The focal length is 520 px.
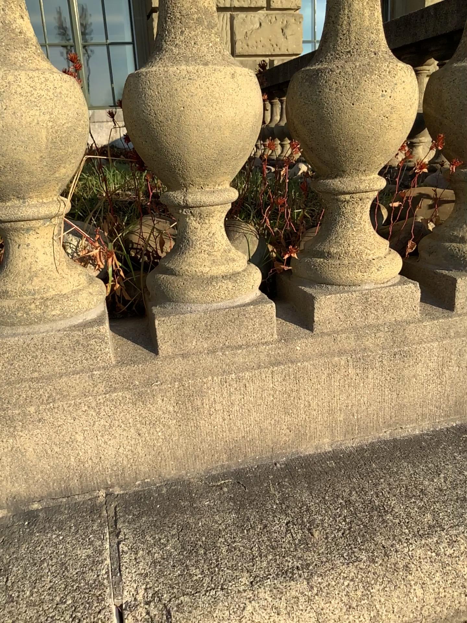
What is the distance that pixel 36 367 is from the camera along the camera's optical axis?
2.40 feet

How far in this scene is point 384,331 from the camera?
0.85 m

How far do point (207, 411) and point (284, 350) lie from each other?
0.50 ft

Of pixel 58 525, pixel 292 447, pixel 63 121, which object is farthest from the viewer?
pixel 292 447

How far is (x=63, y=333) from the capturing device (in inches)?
29.0

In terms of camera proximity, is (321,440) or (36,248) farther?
(321,440)

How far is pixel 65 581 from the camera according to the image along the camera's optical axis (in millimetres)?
644

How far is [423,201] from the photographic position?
1023mm

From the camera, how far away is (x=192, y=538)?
2.32 feet

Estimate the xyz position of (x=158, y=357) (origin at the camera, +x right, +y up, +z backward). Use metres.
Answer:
(-0.11, -0.08, -0.77)

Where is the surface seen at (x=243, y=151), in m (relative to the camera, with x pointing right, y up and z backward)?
(0.02, 0.23, -0.76)

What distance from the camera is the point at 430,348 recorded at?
2.86 ft

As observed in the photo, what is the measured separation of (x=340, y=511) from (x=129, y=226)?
2.03 ft

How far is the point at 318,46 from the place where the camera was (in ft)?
2.67

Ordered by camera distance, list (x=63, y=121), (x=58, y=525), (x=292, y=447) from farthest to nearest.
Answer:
(x=292, y=447) → (x=58, y=525) → (x=63, y=121)

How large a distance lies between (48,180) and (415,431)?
28.3 inches

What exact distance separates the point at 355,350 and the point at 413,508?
25 centimetres

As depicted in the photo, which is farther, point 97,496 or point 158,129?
point 97,496

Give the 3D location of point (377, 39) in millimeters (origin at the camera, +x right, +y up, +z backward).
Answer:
(216, 396, -773)

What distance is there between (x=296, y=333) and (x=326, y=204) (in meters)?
0.22

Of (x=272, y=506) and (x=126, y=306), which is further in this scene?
(x=126, y=306)

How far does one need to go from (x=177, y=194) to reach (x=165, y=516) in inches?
18.8

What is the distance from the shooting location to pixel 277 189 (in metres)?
1.01
